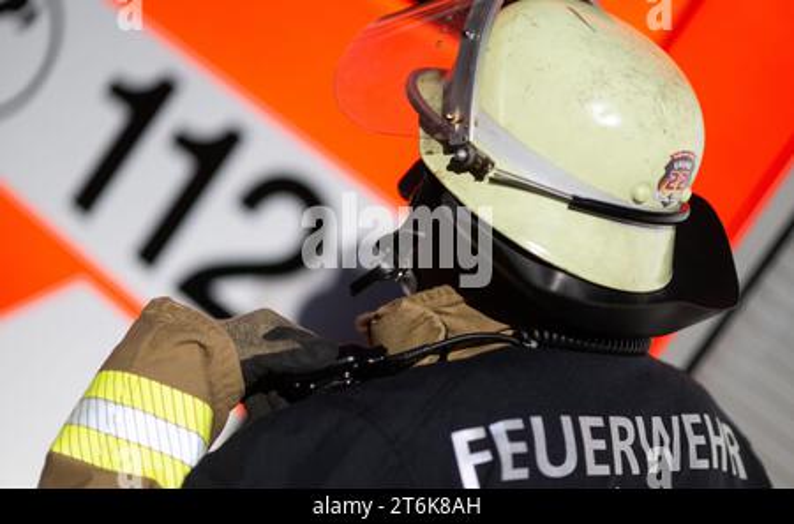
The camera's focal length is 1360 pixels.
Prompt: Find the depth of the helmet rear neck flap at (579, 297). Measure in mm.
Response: approx. 1150 mm

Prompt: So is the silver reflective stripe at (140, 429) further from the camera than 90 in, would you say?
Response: no

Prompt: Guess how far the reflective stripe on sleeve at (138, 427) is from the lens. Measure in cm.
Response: approx. 114.5 cm

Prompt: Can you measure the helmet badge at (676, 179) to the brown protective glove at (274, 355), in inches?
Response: approx. 15.7 in

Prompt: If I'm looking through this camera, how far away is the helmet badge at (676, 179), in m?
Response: approx. 1.177 m

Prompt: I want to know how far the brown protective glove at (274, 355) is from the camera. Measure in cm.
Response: approx. 126.6 cm

